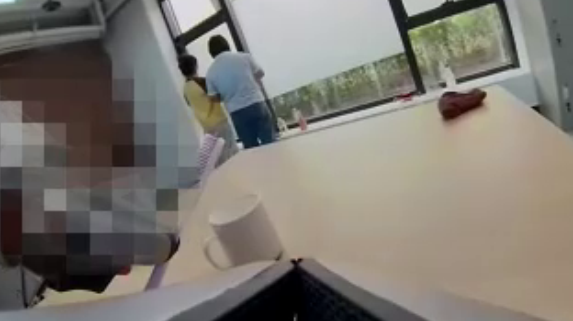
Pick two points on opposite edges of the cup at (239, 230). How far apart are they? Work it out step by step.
Actual span ≈ 8.7 cm
Edge pixels: (210, 236), (272, 225)
Span in pixels = √((272 − 210)² + (236 − 225)²) = 63 px
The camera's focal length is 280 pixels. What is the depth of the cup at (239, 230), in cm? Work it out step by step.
Depth = focal length × actual span ÷ span in pixels = 280 × 8.7 ÷ 63 = 38.7 cm
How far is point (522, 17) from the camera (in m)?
1.698
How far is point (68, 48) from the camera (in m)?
2.972
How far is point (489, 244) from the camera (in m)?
0.258
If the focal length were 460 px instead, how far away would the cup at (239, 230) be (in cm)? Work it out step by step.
Depth = focal length × actual span ÷ span in pixels = 460 × 8.7 ÷ 63 = 63.5 cm
